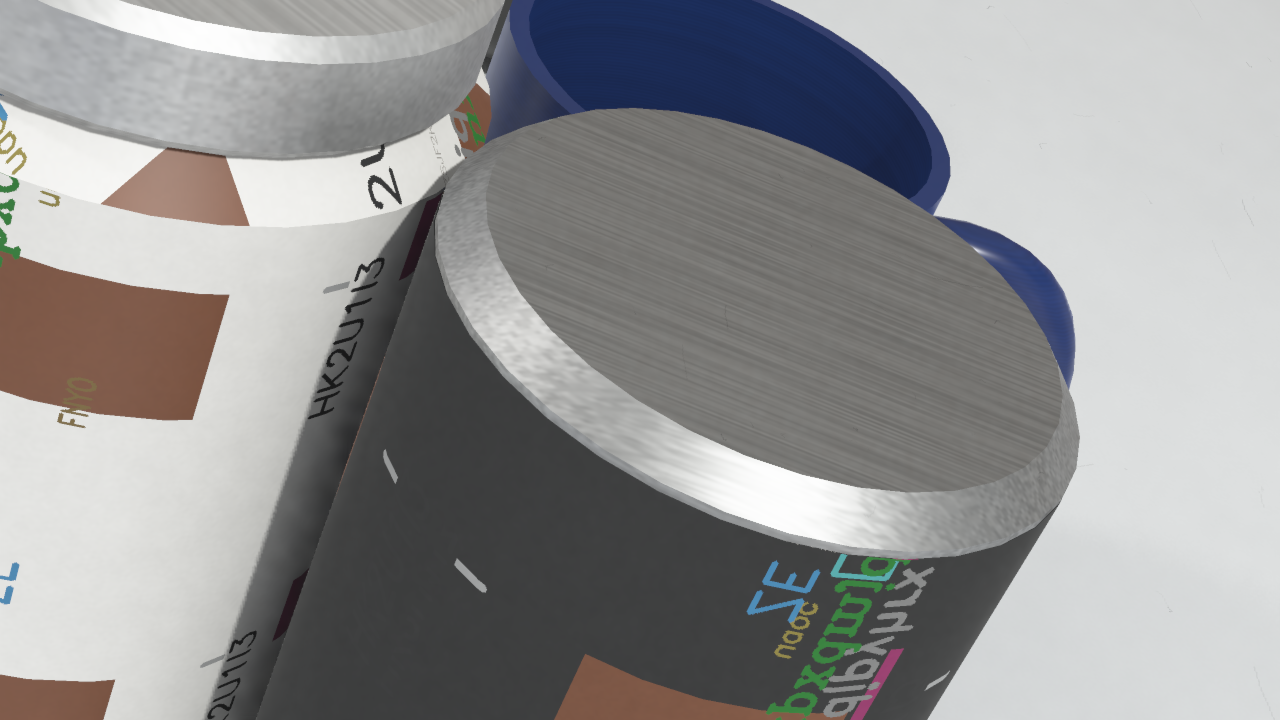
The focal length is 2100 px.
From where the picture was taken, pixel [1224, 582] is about 41.6 cm away.
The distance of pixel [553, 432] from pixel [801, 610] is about 3.0 cm.
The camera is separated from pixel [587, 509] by 20.1 cm.
